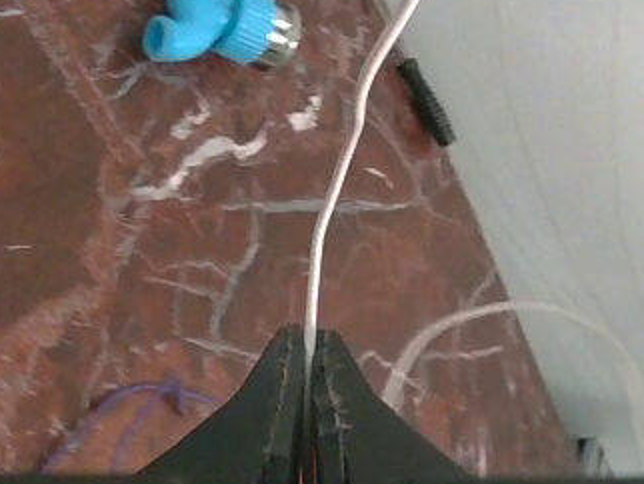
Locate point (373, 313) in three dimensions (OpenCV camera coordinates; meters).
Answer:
(0.031, 0.043, 0.473)

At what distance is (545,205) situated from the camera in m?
0.703

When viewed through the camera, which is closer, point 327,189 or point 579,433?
point 327,189

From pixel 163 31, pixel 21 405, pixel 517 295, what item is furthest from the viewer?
pixel 517 295

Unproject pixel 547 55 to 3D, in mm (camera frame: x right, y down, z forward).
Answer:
(187, -155, 653)

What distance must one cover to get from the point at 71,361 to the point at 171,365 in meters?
0.050

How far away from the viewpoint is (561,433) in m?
0.691

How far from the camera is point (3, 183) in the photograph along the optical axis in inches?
10.84

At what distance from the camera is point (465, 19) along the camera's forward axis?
2.194 ft

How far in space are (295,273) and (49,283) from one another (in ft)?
0.518

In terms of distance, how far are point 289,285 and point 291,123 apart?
101 millimetres

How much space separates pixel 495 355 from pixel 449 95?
23.6 cm

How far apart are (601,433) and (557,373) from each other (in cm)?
7.5

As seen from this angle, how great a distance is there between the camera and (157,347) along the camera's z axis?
317 mm

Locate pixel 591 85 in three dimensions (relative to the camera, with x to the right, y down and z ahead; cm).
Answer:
(22.2, -13.0, 64.8)

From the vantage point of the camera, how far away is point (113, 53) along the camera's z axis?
342 mm

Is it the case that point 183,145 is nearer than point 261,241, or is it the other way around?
point 183,145

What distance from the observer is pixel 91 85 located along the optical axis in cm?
32.5

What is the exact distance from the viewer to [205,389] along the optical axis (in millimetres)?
334

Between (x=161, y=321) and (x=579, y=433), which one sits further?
(x=579, y=433)

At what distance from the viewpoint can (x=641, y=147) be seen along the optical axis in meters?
0.651

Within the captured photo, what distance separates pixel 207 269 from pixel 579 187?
1.421ft

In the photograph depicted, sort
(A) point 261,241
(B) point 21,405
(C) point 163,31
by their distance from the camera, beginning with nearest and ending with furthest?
(B) point 21,405, (C) point 163,31, (A) point 261,241
